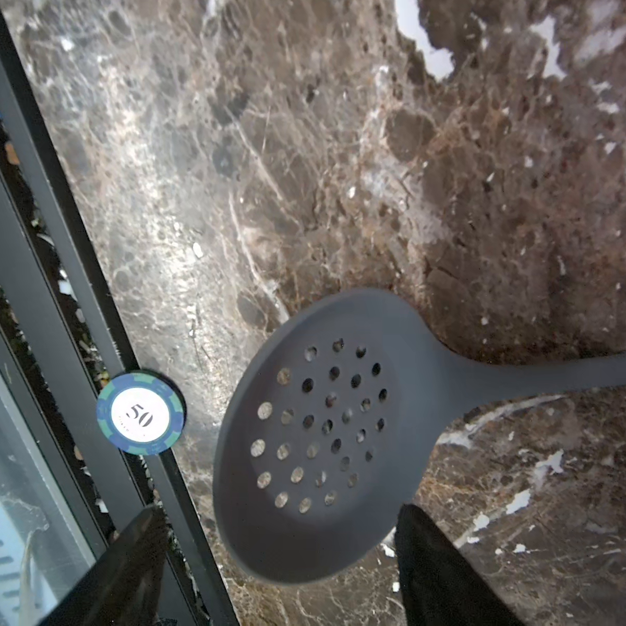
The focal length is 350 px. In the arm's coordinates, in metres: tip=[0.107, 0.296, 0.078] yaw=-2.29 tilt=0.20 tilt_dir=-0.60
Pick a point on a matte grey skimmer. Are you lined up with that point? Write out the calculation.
Matte grey skimmer: at (324, 434)
Going straight down, the gripper lands at: (281, 450)
Offset right in the image ≈ 0.016 m
Offset up in the image ≈ -0.001 m
Image right, in the arm's axes = (cos(yaw), sin(yaw)) = (cos(-2.29), sin(-2.29)) = (-0.659, -0.752)
Image up, in the arm's axes = (-sin(yaw), cos(yaw)) = (0.752, -0.659)
Move = offset right · image right + offset up · image up = 0.016 · (-0.659, -0.752) + (-0.001) · (0.752, -0.659) = (-0.011, -0.011) m
Goal = tip + move = (0.107, 0.296) + (-0.011, -0.011) = (0.096, 0.285) m
Distance to move = √((-0.011)² + (-0.011)²) = 0.016 m
Lined up (within 0.02 m)? 0.016 < 0.02, so yes
